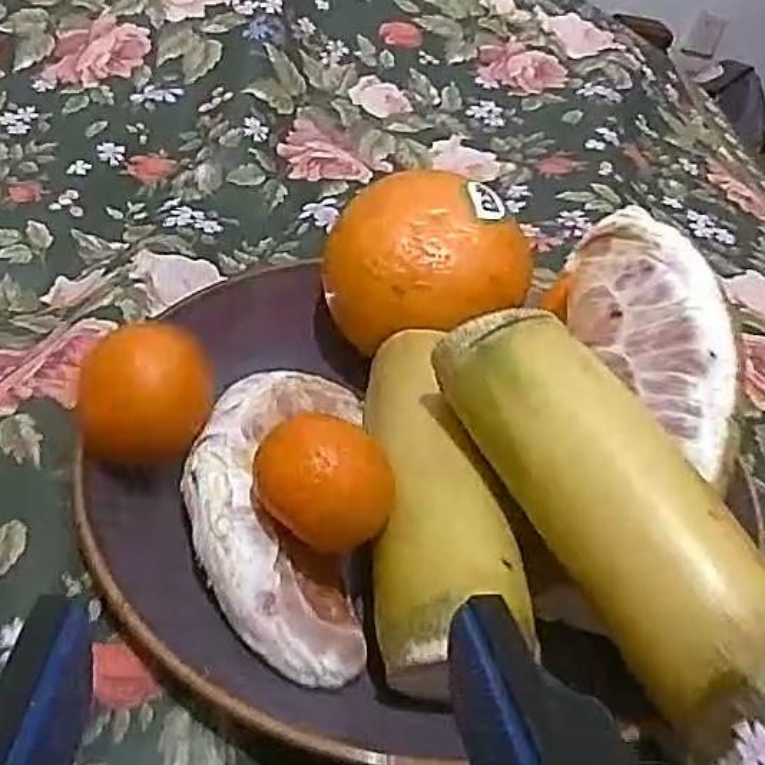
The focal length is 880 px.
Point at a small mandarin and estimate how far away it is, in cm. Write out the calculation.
Position in the image: (324, 483)
Edge pixels: (266, 435), (381, 529)
Size in pixels = sqrt((381 - 266)^2 + (529 - 435)^2) = 149 px
Physical size: about 3.4 cm
Depth = focal length * physical size / size in pixels = 880 * 3.4 / 149 = 20.1 cm
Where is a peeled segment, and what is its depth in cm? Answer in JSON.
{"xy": [260, 562], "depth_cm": 19.8}
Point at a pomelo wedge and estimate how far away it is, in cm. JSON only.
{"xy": [661, 333], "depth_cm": 21.3}
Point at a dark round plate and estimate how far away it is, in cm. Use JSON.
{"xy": [152, 605], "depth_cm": 19.8}
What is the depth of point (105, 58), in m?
0.466
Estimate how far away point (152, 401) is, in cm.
21.4
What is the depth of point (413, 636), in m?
0.177
